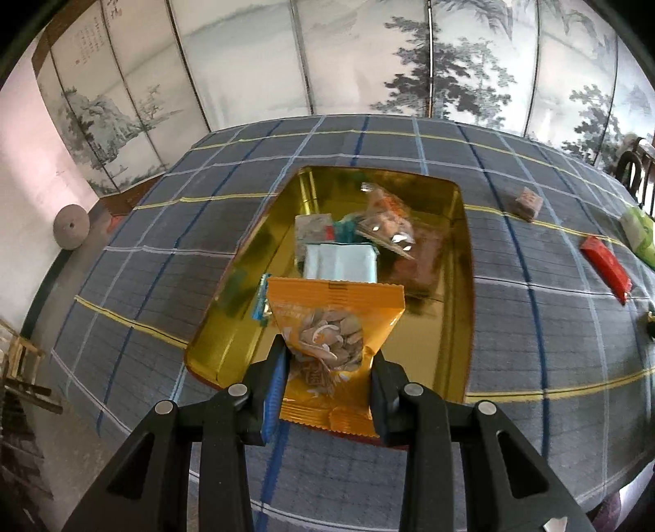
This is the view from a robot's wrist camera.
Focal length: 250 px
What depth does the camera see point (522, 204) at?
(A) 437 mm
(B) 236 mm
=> (B)
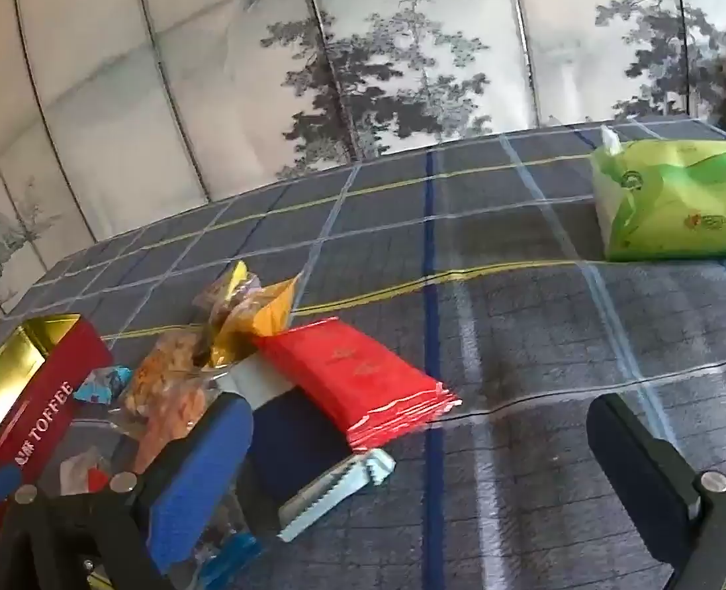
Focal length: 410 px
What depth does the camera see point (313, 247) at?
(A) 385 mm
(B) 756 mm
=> (A)
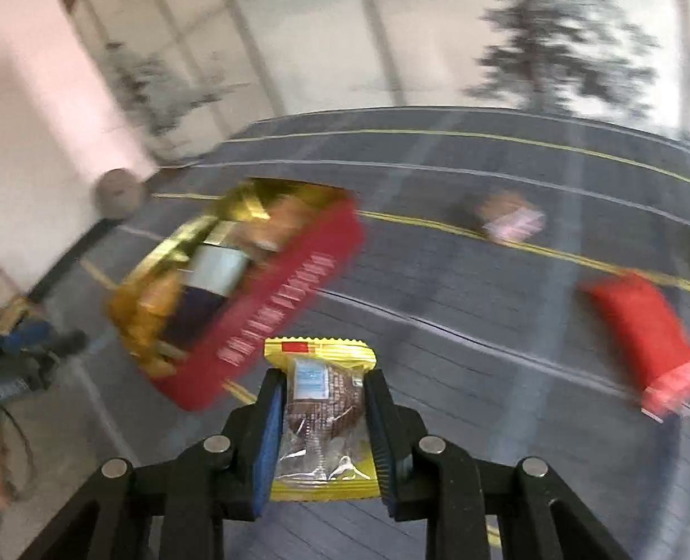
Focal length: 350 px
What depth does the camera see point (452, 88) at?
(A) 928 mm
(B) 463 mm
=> (A)
